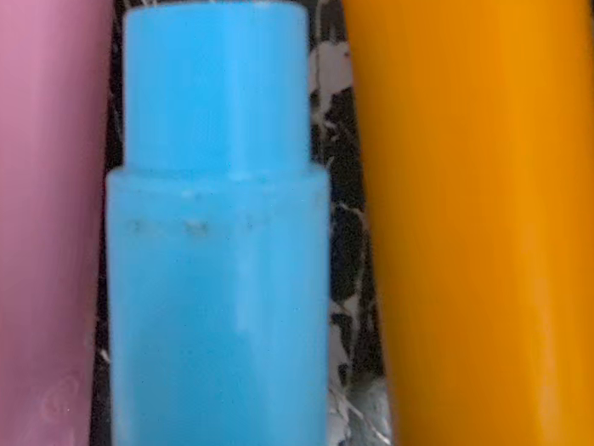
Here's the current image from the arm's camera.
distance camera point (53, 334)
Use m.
~0.109 m.
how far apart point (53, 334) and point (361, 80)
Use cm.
~7.4 cm.
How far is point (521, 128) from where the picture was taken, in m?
~0.074 m.
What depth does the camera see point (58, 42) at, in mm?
~95 mm.
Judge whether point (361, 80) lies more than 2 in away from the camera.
Yep.
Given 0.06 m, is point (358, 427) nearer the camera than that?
Nope.
